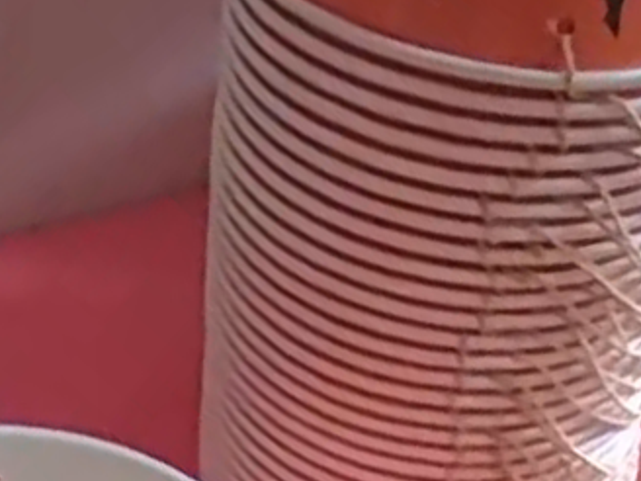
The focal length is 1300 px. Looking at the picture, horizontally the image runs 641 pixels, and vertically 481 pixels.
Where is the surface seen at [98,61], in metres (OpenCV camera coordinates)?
(-0.133, -0.108, 0.790)

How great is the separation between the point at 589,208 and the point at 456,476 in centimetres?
10.8

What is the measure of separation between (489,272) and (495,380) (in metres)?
0.04

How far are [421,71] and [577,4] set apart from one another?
0.142 feet

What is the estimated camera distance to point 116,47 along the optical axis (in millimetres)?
778

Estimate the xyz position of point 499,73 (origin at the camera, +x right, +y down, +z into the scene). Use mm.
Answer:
(46, -43, 331)

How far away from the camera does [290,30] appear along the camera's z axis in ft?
1.18

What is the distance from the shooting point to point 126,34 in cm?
76.9

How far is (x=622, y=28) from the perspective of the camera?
0.33m

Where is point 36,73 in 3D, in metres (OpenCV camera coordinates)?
(-0.175, -0.103, 0.808)

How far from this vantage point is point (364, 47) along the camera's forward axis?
1.127ft

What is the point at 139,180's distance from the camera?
0.83 metres

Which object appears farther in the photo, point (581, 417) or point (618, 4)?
point (581, 417)

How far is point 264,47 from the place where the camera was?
0.37m

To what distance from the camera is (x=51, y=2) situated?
2.554 ft

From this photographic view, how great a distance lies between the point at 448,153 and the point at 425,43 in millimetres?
33

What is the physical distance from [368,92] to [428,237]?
1.83 inches

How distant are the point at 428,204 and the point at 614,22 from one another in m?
0.07

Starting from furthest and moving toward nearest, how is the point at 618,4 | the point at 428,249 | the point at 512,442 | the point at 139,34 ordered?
1. the point at 139,34
2. the point at 512,442
3. the point at 428,249
4. the point at 618,4

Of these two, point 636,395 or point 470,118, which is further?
point 636,395

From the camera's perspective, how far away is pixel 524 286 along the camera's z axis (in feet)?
1.22

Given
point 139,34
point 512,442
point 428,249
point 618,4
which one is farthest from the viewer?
point 139,34

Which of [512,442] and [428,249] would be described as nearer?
[428,249]
